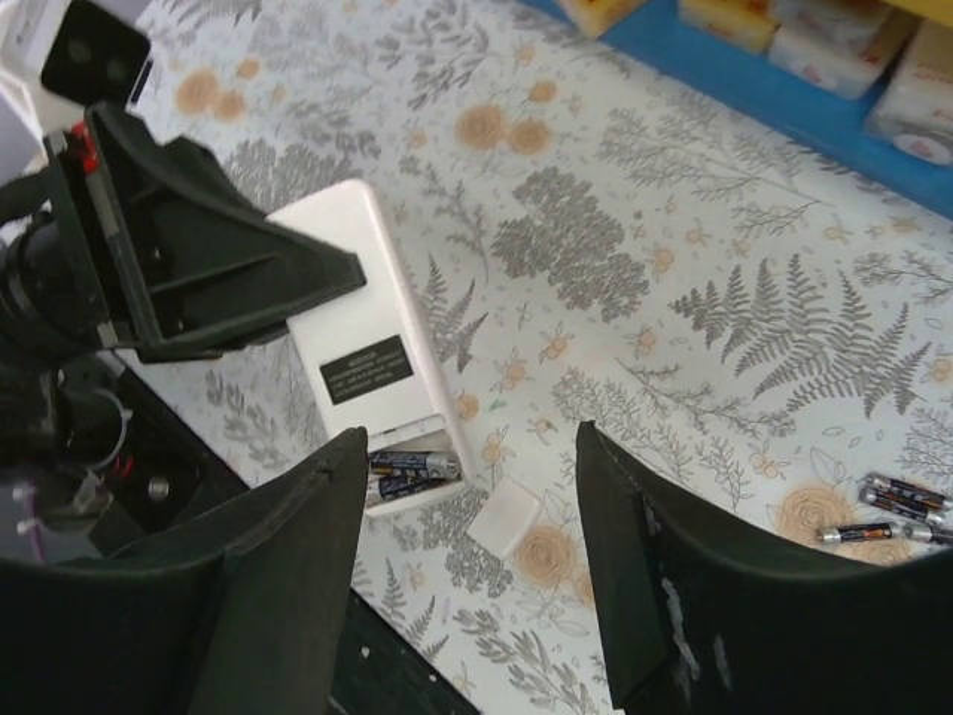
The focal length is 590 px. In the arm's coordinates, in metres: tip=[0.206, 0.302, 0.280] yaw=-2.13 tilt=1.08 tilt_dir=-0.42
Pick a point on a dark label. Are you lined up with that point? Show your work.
Dark label: pixel (378, 365)
Where the gripper would land if it went straight down: (571, 464)
Offset right in the image: about -0.054 m
Offset up in the image: about 0.033 m
Image right, in the arm's axes = (cos(yaw), sin(yaw)) = (cos(-2.13), sin(-2.13)) = (-0.531, -0.848)
Image up, in the arm's axes = (-sin(yaw), cos(yaw)) = (0.848, -0.531)
Move = offset right * image right + offset up * image up = -0.054 * (-0.531, -0.848) + 0.033 * (0.848, -0.531) = (0.057, 0.028) m
New position = tip + move = (0.206, 0.302) + (0.057, 0.028) = (0.263, 0.330) m
Distance to move = sqrt(0.057^2 + 0.028^2) = 0.064 m
Lined up (within 0.02 m)? 0.064 >= 0.02, so no
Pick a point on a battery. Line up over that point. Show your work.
Battery: pixel (912, 492)
Where the gripper would land if it went straight down: (571, 464)
Offset right in the image: about 0.203 m
Offset up in the image: about -0.017 m
Image right, in the arm's axes = (cos(yaw), sin(yaw)) = (cos(-2.13), sin(-2.13)) = (-0.531, -0.848)
Image up, in the arm's axes = (-sin(yaw), cos(yaw)) = (0.848, -0.531)
Move = offset right * image right + offset up * image up = 0.203 * (-0.531, -0.848) + (-0.017) * (0.848, -0.531) = (-0.122, -0.163) m
New position = tip + move = (0.206, 0.302) + (-0.122, -0.163) = (0.084, 0.139) m
Distance to move = sqrt((-0.122)^2 + (-0.163)^2) = 0.204 m
Lined up before moving (within 0.02 m)? 0.204 >= 0.02, so no
